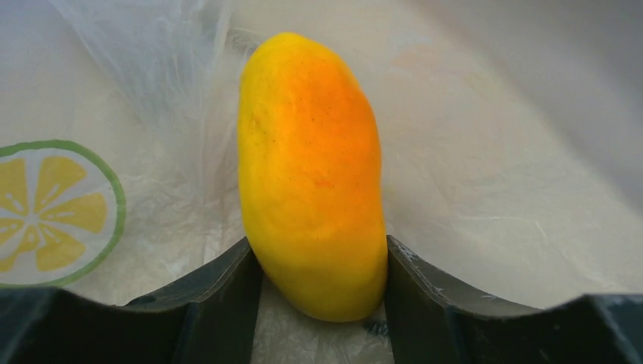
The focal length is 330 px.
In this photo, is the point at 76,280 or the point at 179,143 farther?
the point at 179,143

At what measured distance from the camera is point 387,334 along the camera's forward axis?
0.427ft

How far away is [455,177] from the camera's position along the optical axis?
17.5 cm

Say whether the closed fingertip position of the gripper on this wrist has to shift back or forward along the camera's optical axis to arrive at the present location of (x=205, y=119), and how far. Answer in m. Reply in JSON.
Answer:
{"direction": "forward", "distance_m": 0.033}

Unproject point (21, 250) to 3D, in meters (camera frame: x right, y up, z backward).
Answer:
(-0.137, -0.029, -0.146)

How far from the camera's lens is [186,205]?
15.8 cm

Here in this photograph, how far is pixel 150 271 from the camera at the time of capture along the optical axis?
0.144 meters

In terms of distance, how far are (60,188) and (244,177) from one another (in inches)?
4.64

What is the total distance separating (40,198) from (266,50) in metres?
0.137

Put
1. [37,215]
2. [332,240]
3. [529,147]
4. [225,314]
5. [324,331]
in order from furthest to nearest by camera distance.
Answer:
[529,147]
[37,215]
[324,331]
[332,240]
[225,314]

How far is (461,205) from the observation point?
166 mm

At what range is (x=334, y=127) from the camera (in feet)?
0.353

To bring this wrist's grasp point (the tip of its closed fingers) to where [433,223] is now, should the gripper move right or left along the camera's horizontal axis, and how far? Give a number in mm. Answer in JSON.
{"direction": "right", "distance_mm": 54}

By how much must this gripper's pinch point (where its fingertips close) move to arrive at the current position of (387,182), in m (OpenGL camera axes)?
(0.033, 0.028, -0.024)

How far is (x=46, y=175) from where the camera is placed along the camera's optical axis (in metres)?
0.165

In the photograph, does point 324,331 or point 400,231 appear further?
point 400,231

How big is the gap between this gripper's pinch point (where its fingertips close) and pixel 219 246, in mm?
47

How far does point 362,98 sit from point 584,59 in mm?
211

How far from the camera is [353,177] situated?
107mm

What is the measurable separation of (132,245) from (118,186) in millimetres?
34

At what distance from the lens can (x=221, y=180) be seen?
6.48 inches

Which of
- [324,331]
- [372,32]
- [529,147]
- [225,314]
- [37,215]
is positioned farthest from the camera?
[372,32]

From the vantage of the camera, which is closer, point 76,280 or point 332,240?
point 332,240

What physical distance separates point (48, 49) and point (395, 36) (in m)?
0.233

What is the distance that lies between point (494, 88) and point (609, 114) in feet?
0.235

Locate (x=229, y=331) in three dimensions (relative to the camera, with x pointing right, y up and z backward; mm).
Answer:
(-25, -37, -84)

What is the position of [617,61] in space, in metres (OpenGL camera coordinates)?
(0.206, 0.089, -0.232)
